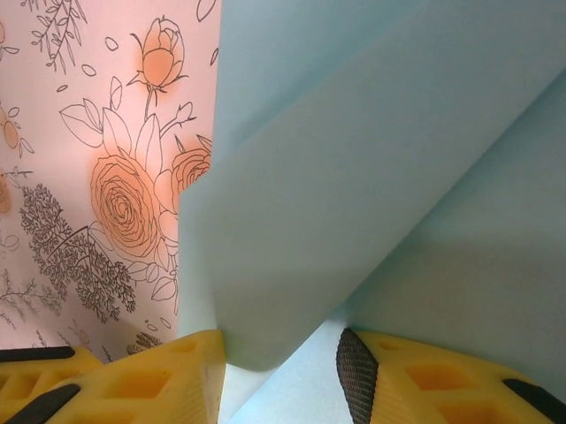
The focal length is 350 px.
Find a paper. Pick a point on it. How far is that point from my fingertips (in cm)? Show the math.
Where the fingertips would meet: at (289, 343), depth: about 9.3 cm
Paper: at (287, 223), depth: about 7.7 cm
Ahead = object depth - fingertip depth = 7.7 - 9.3 = -1.6 cm
Right of the fingertips: about -0.1 cm
Down from the fingertips: about -3.3 cm
Distance = sqrt(ahead^2 + right^2 + down^2) = sqrt((-1.6)^2 + (-0.1)^2 + (-3.3)^2) = 3.7 cm
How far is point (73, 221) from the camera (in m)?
0.147
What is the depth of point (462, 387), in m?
0.064
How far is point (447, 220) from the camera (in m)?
0.070
